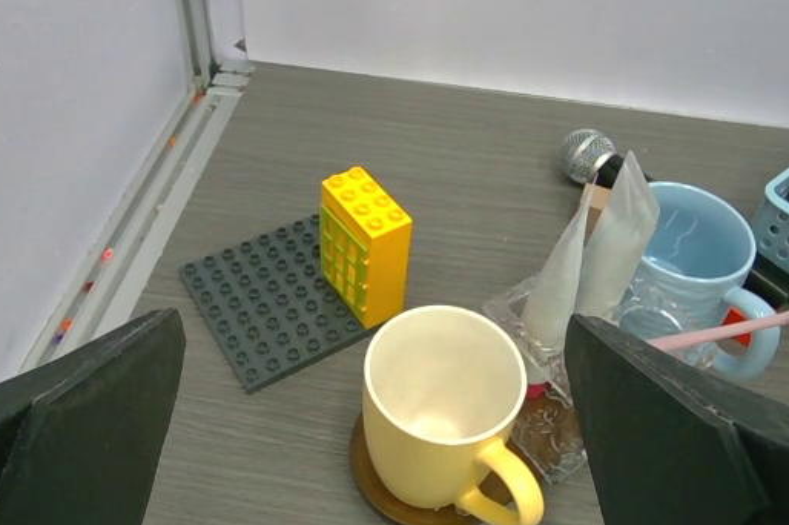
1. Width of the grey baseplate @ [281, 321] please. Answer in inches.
3.7 inches.
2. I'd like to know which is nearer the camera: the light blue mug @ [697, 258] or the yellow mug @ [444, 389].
The yellow mug.
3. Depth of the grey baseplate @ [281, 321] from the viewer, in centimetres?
49.0 centimetres.
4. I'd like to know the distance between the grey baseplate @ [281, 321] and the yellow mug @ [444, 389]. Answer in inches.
5.9 inches.
